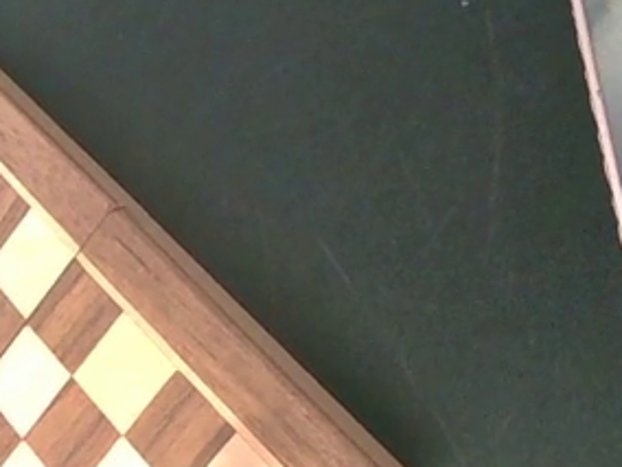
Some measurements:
Depth-wise, of the checkered wooden board at column 1, row 419 and the spot at column 616, row 290, the nearer is the spot at column 616, row 290.
Depth-wise, of the spot at column 500, row 465 and the spot at column 307, row 185, the nearer is the spot at column 500, row 465.
The vector from the checkered wooden board at column 1, row 419 to the spot at column 399, row 400 has a length of 14.4 cm.
Seen from the camera, the spot at column 467, row 319 lies at a depth of 27.4 cm.
The range from the camera to the spot at column 432, row 97 is 29.3 cm.
